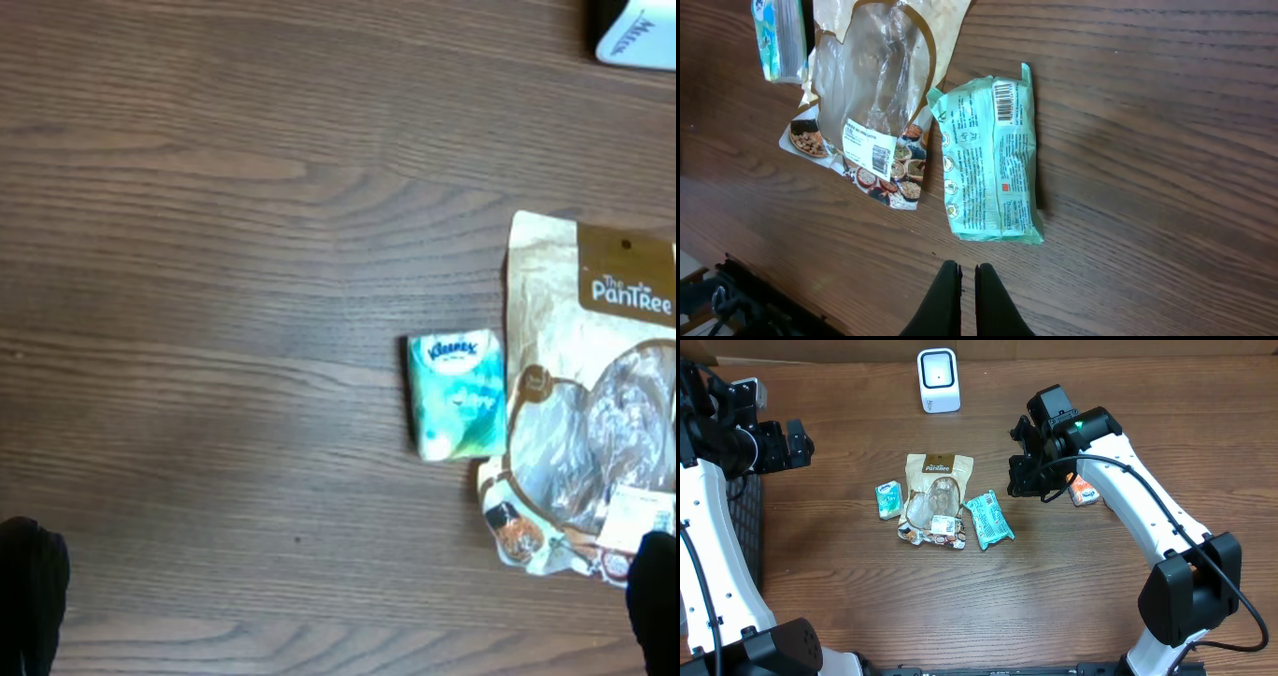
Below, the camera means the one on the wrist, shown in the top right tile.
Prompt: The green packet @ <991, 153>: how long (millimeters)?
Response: approximately 117 millimeters

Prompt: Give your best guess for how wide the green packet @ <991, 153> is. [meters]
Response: approximately 0.07 meters

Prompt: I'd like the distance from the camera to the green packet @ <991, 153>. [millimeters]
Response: approximately 212 millimeters

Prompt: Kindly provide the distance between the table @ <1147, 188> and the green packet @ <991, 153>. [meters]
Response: approximately 0.11 meters

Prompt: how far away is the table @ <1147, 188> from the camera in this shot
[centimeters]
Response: approximately 20 centimeters

